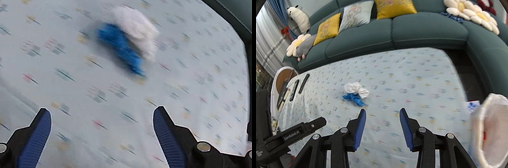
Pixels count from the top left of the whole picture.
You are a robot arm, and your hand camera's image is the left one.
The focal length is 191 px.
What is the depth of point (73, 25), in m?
0.255
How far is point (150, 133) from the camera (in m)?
0.238
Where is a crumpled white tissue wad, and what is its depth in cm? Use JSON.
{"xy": [135, 26], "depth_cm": 23.0}
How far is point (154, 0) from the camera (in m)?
0.334
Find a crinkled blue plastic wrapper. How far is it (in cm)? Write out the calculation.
Pixel: (121, 48)
Edges: (101, 26), (141, 66)
Apparent size = √((141 − 101)² + (66 − 26)²) = 57 px
Real size ≈ 7.6 cm
Depth = focal length × real size ÷ apparent size = 191 × 7.6 ÷ 57 = 25.5 cm
